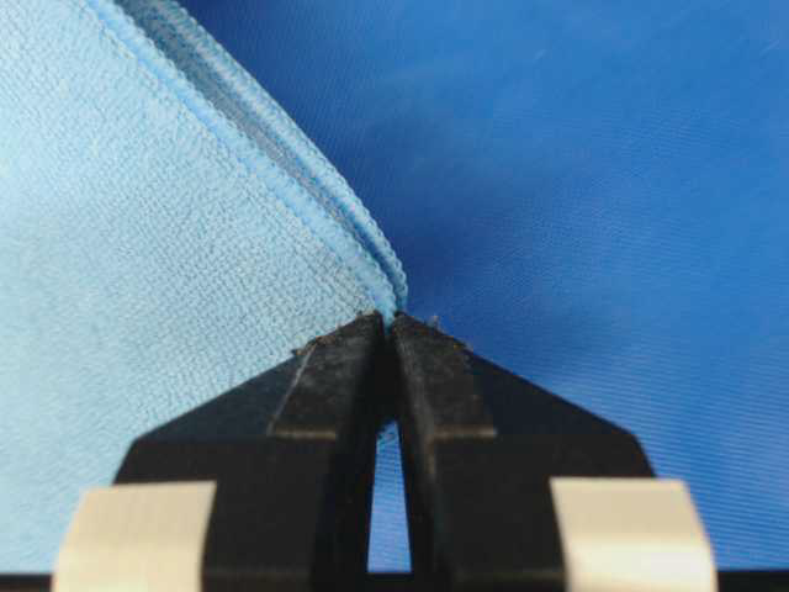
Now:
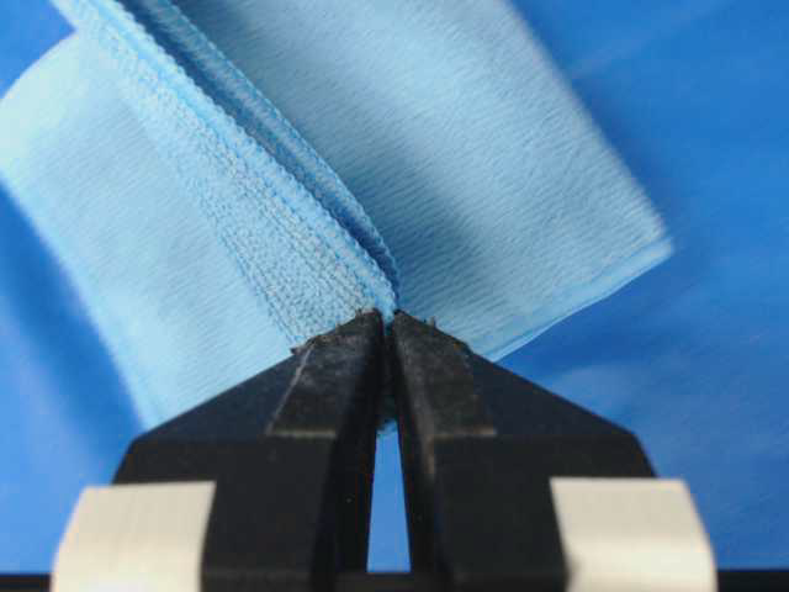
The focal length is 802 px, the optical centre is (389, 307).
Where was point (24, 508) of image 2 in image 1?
out of view
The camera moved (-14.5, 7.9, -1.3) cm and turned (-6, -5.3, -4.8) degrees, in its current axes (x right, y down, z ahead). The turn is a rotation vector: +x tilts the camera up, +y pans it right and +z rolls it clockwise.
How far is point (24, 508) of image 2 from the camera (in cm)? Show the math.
Same point in image 1: out of view, so can't triangulate
Estimated depth ≈ 21.9 cm
